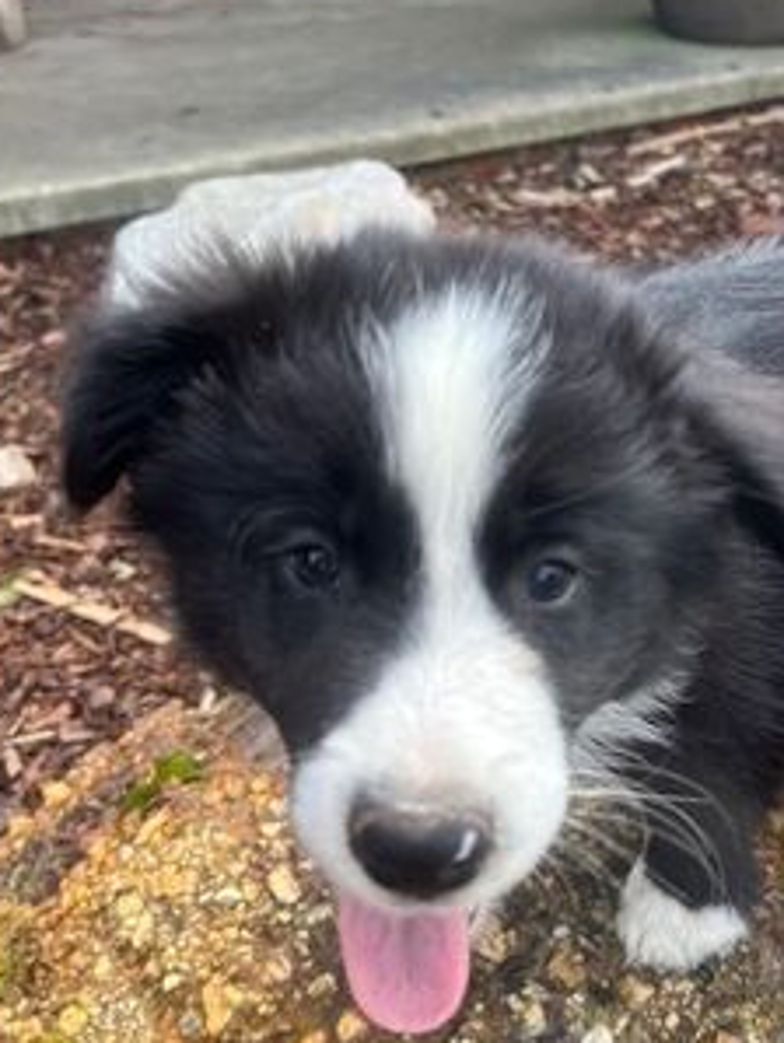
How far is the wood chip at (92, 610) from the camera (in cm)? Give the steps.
Opposite edges: (14, 580), (171, 640)
True size ~ 6.7 cm
Size in pixels = sqrt((171 - 14)**2 + (640 - 580)**2) = 168 px
Focal length ~ 1290 px
Depth = focal length * true size / size in pixels = 1290 * 6.7 / 168 = 51.4 cm
